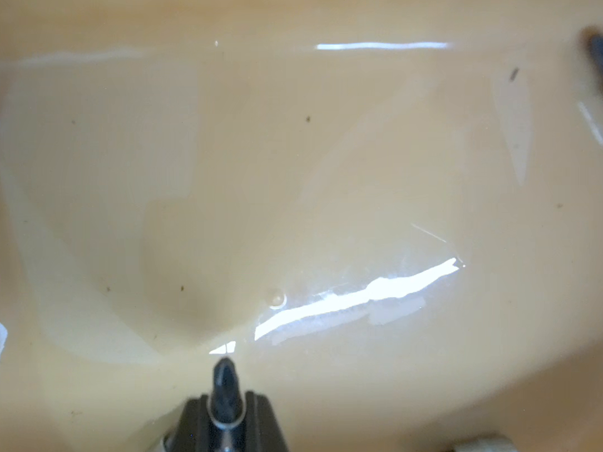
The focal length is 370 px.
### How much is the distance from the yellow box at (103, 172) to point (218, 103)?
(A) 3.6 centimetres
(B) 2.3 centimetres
(A) 3.6 centimetres

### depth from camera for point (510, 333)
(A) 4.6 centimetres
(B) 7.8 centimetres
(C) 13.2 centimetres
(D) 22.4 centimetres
(C) 13.2 centimetres

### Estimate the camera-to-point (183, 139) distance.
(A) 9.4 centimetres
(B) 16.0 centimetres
(A) 9.4 centimetres

